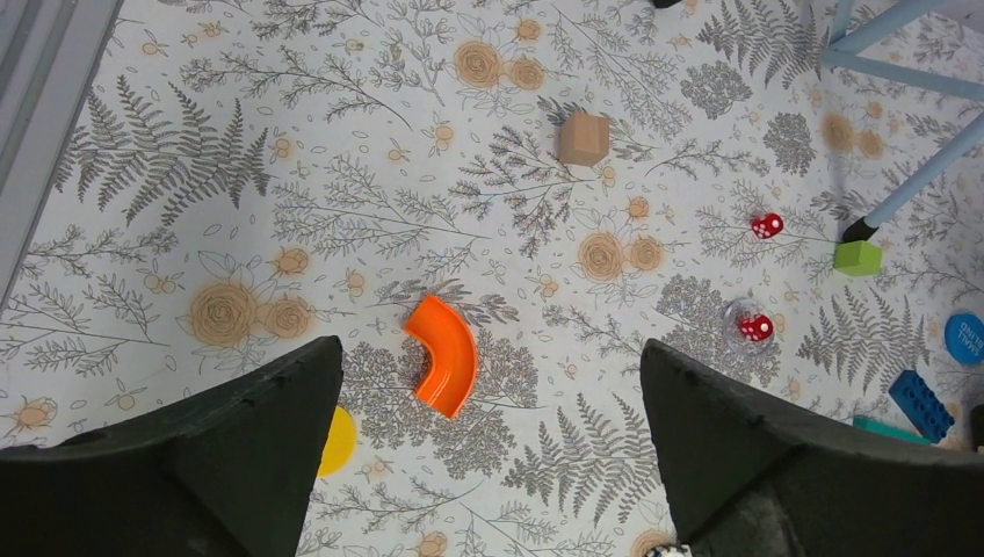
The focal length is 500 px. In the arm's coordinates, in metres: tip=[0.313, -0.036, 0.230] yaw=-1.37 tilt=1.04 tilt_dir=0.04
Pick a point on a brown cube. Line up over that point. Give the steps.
Brown cube: pixel (585, 128)
Going straight down, the gripper lands at: (413, 352)
Error right in the picture ~ 0.122 m
Error up in the picture ~ 0.170 m
Picture right, in the arm's axes = (cos(yaw), sin(yaw)) = (cos(-1.37), sin(-1.37)) = (0.199, -0.980)
Picture up, in the arm's axes = (-sin(yaw), cos(yaw)) = (0.980, 0.199)
Move = error right * picture right + error up * picture up = 0.122 * (0.199, -0.980) + 0.170 * (0.980, 0.199) = (0.191, -0.086) m
Goal = tip + move = (0.313, -0.036) + (0.191, -0.086) = (0.504, -0.122) m
Distance to move = sqrt(0.191**2 + (-0.086)**2) = 0.209 m
Lined up already (within 0.02 m)? 0.209 >= 0.02, so no
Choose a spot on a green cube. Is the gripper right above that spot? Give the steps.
Green cube: pixel (859, 254)
Going straight down, the gripper lands at: (413, 352)
Error right in the picture ~ 0.390 m
Error up in the picture ~ 0.087 m
Picture right, in the arm's axes = (cos(yaw), sin(yaw)) = (cos(-1.37), sin(-1.37)) = (0.199, -0.980)
Picture up, in the arm's axes = (-sin(yaw), cos(yaw)) = (0.980, 0.199)
Move = error right * picture right + error up * picture up = 0.390 * (0.199, -0.980) + 0.087 * (0.980, 0.199) = (0.163, -0.365) m
Goal = tip + move = (0.313, -0.036) + (0.163, -0.365) = (0.476, -0.401) m
Distance to move = sqrt(0.163**2 + (-0.365)**2) = 0.400 m
Lined up (within 0.02 m)? 0.400 >= 0.02, so no
